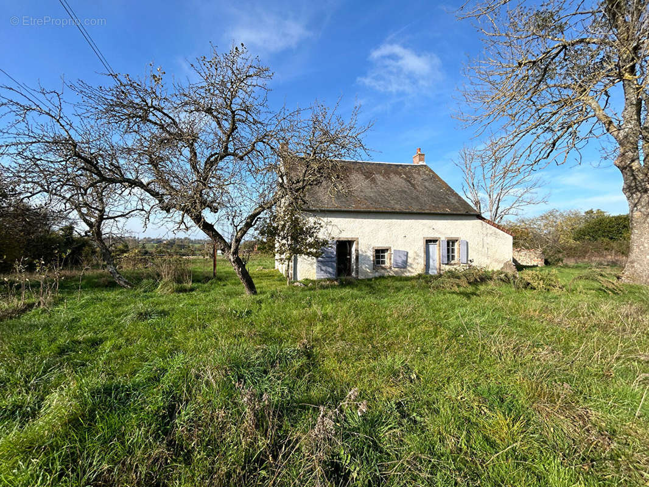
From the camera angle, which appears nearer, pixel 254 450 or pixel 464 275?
pixel 254 450

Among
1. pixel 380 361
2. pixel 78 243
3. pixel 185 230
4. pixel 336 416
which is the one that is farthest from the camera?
pixel 78 243

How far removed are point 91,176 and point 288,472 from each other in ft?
27.4

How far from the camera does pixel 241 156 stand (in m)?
6.58

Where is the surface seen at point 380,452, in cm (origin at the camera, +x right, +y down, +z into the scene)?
(46, 171, 215)

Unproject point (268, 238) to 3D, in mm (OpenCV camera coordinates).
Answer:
(-1889, -175, 8930)

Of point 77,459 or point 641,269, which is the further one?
point 641,269

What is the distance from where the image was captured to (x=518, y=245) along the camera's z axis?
65.1 ft

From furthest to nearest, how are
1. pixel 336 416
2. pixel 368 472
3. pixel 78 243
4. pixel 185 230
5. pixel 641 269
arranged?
pixel 78 243, pixel 641 269, pixel 185 230, pixel 336 416, pixel 368 472

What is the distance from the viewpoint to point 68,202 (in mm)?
6430

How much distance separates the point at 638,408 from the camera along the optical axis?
2514 millimetres

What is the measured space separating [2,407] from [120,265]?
10.1 metres

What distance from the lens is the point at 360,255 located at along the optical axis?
12.5 m

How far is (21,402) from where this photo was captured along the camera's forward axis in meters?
2.56

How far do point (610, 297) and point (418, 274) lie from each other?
265 inches

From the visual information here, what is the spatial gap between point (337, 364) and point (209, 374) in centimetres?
162

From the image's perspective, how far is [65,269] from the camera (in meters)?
10.8

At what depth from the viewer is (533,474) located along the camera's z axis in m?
1.97

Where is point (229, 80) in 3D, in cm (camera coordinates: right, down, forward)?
(-216, -372, 600)

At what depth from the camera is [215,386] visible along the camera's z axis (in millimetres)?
2637

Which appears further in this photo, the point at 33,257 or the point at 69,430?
the point at 33,257

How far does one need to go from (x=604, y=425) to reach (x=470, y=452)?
1.33 metres

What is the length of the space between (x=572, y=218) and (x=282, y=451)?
33555mm
